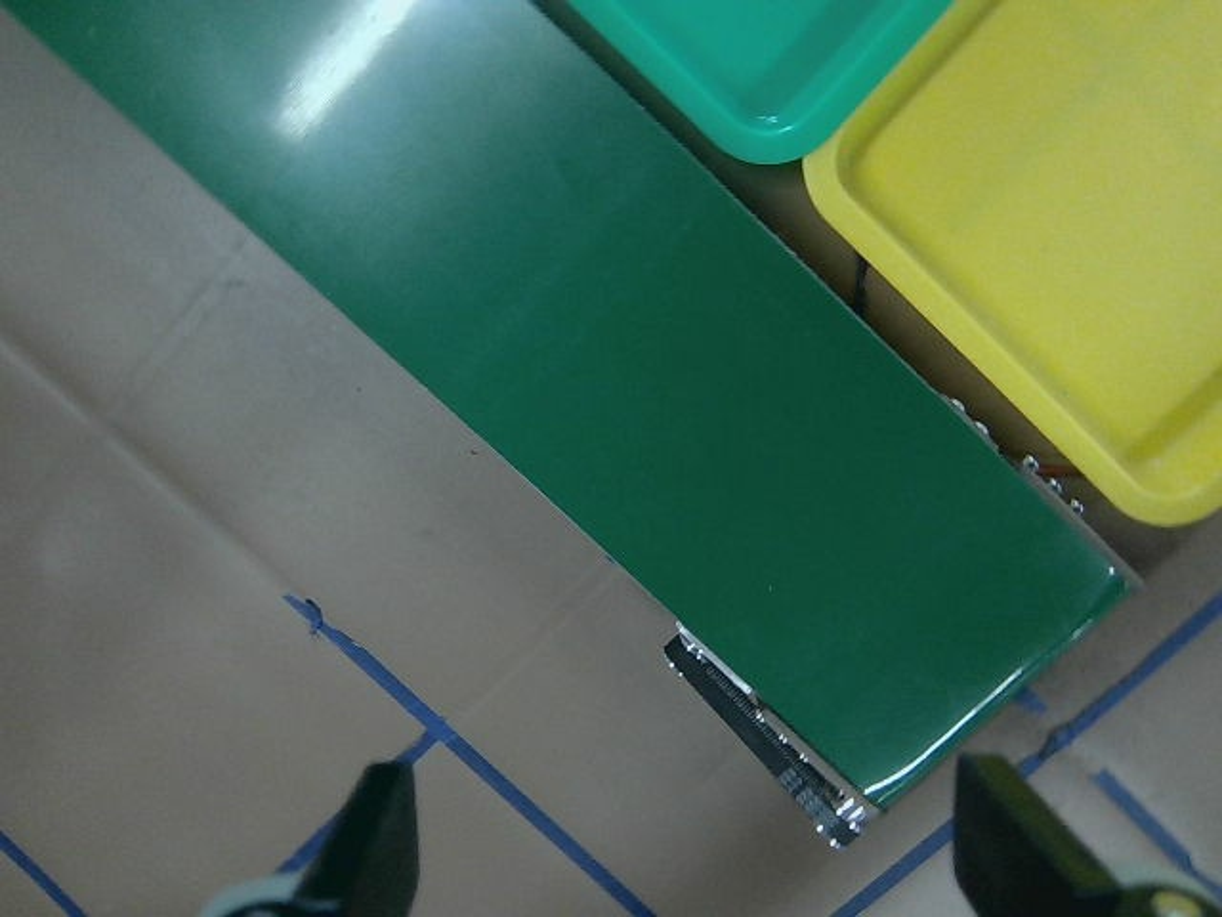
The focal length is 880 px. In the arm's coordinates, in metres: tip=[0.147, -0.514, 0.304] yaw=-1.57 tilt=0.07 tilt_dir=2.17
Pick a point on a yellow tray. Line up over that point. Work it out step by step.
Yellow tray: pixel (1028, 176)
Spot straight below the gripper: (672, 523)
Gap right in the image ≈ 0.170 m
Gap up in the image ≈ 0.156 m
Image right, in the arm's axes = (cos(yaw), sin(yaw)) = (cos(-1.57), sin(-1.57)) = (0.001, -1.000)
Image up, in the arm's axes = (-sin(yaw), cos(yaw)) = (1.000, 0.001)
Move = gap right · image right + gap up · image up = 0.170 · (0.001, -1.000) + 0.156 · (1.000, 0.001) = (0.156, -0.170) m
Goal = tip + move = (0.147, -0.514) + (0.156, -0.170) = (0.303, -0.684) m
Length of the move = √(0.156² + (-0.170)²) = 0.231 m
Lined up before the move (within 0.02 m)? 0.231 ≥ 0.02, so no
